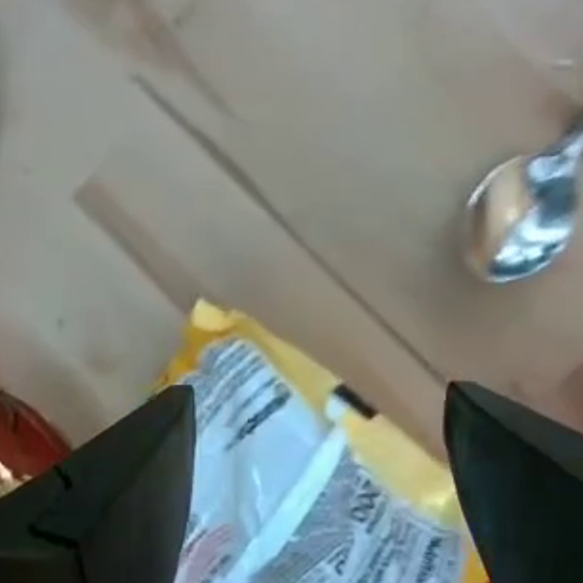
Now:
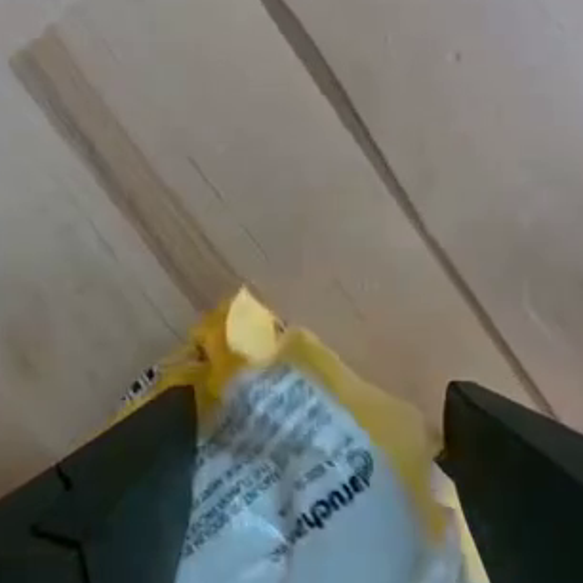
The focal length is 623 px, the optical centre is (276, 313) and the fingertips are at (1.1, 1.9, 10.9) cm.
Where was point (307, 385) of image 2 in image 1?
[247, 346]
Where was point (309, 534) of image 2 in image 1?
[246, 437]
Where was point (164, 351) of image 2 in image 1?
[170, 344]
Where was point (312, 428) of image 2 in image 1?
[251, 371]
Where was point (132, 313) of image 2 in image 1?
[150, 324]
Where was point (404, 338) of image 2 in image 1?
[305, 311]
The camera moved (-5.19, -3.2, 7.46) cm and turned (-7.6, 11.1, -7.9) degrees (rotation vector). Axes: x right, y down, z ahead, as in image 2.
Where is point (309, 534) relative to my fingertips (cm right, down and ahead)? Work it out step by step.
Same point in image 1: (246, 437)
Lens distortion: small
Corrected for the turn = (246, 437) rotated by (7.6, -11.1, 7.9) degrees = (113, 342)
Parallax in x = 113 - 309 = -196 px
Pixels from centre = 113 - 276 = -163 px
Depth = (focal length * move right - pixels from centre * move ahead) / parallax = (623 * (-5.19) - (-163) * 7.46) / (-196) = (-3233.37 - (-1215.98)) / (-196) = -2017.39 / (-196) = 10.3 cm
Right of the camera = (x - centre x) * depth / focal length = (309 - 276) * 10.3 / 623 = 0.5 cm
Down from the camera = (y - centre y) * depth / focal length = (534 - 313) * 10.3 / 623 = 3.7 cm
From the fingertips = (right, down, depth) - fingertips = (0.5, 3.7, 10.3) - (1.1, 1.9, 10.9) = (-0.6, 1.8, -0.6) cm
Is that point where the fingertips would close? maybe
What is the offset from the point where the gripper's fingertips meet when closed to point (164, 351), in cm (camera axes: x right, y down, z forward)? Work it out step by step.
Same point in image 1: (170, 344)
Lens distortion: small
Corrected for the turn = (170, 344) rotated by (7.6, -11.1, 7.9) degrees = (42, 236)
Parallax in x = 42 - 164 = -122 px
Pixels from centre = 42 - 276 = -234 px
Depth = (focal length * move right - pixels from centre * move ahead) / parallax = (623 * (-5.19) - (-234) * 7.46) / (-122) = (-3233.37 - (-1745.64)) / (-122) = -1487.73 / (-122) = 12.2 cm
Right of the camera = (x - centre x) * depth / focal length = (164 - 276) * 12.2 / 623 = -2.2 cm
Down from the camera = (y - centre y) * depth / focal length = (351 - 313) * 12.2 / 623 = 0.7 cm
From the fingertips = (right, down, depth) - fingertips = (-2.2, 0.7, 12.2) - (1.1, 1.9, 10.9) = (-3.3, -1.2, 1.3) cm
Is that point where the fingertips would close? maybe
